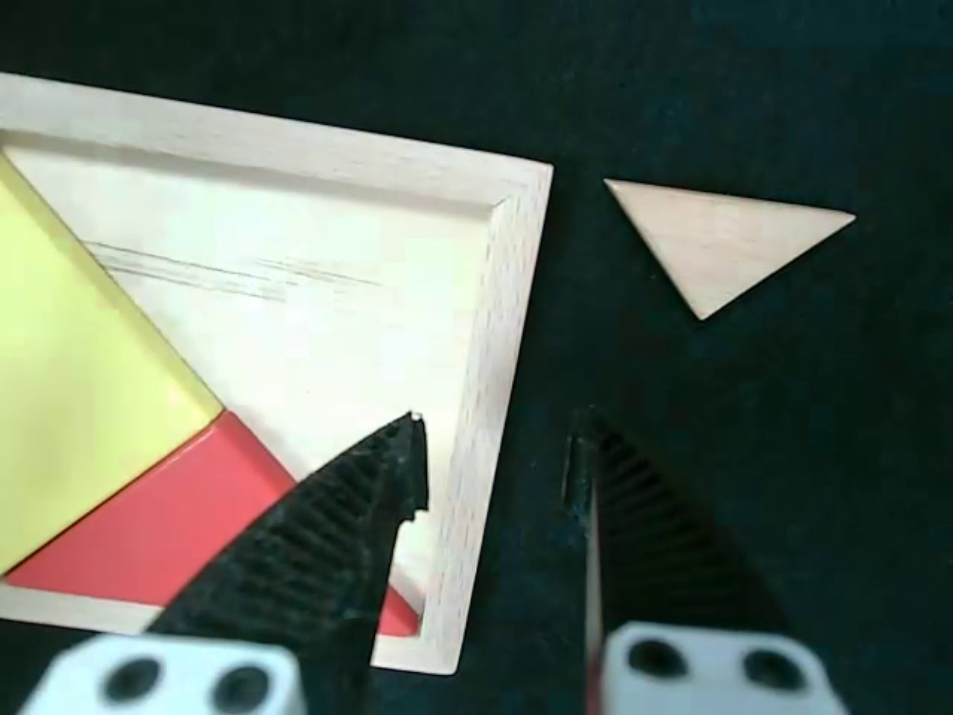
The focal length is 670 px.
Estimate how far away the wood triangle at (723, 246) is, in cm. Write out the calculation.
Actual size ≈ 2.3 cm
Endpoints: (714, 314), (730, 196)
Size in pixels = √((730 - 714)² + (314 - 196)²) = 119 px
Distance = focal length × actual size / size in pixels = 670 × 2.3 / 119 = 12.9 cm
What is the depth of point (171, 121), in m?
0.130
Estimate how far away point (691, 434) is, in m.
0.152
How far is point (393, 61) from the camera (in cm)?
12.9
